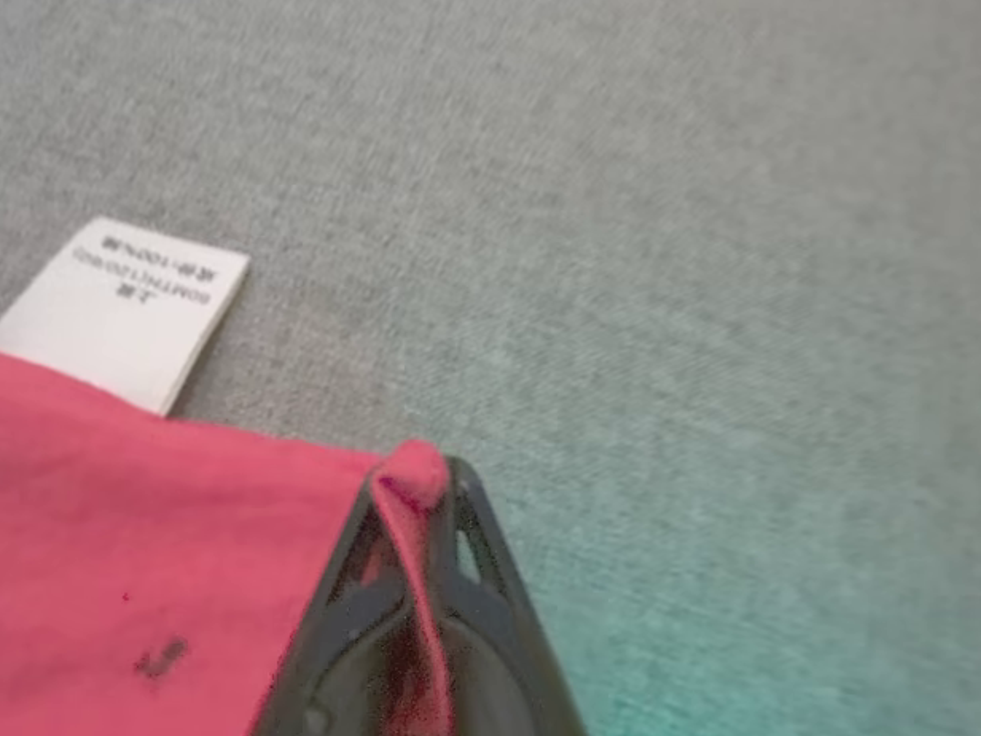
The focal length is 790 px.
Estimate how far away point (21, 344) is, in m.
0.118
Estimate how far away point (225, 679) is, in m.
0.093
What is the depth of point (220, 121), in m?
0.145
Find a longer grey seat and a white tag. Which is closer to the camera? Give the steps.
Longer grey seat: pixel (755, 217), depth ≈ 14.6 cm
White tag: pixel (118, 313), depth ≈ 12.3 cm
Depths: 12.3 < 14.6
Answer: white tag
